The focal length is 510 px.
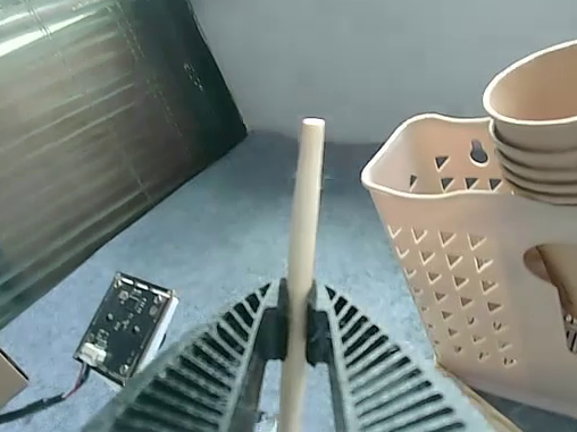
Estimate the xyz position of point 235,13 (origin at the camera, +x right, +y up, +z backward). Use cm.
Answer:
(-7.0, 27.1, -68.2)

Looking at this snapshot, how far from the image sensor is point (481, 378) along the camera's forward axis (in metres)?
0.32

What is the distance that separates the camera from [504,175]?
0.714ft

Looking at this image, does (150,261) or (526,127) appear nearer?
(526,127)

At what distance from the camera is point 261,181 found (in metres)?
0.71

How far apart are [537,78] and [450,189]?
0.10 meters

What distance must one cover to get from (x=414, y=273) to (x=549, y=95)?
0.12 m

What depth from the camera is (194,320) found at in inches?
20.19

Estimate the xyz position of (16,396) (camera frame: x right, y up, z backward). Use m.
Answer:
(-0.261, -0.174, -0.524)

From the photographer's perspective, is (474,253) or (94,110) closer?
(474,253)

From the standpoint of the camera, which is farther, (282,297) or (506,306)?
(506,306)

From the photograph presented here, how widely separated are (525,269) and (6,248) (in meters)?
0.64

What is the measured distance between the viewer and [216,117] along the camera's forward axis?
2.697 feet

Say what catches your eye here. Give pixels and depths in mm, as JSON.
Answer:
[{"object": "pale wall", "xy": [407, 16], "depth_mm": 512}]

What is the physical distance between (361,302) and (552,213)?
24.3 centimetres

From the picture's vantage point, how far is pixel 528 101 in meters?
0.24

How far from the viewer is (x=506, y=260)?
0.24 metres

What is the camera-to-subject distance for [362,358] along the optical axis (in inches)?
3.90
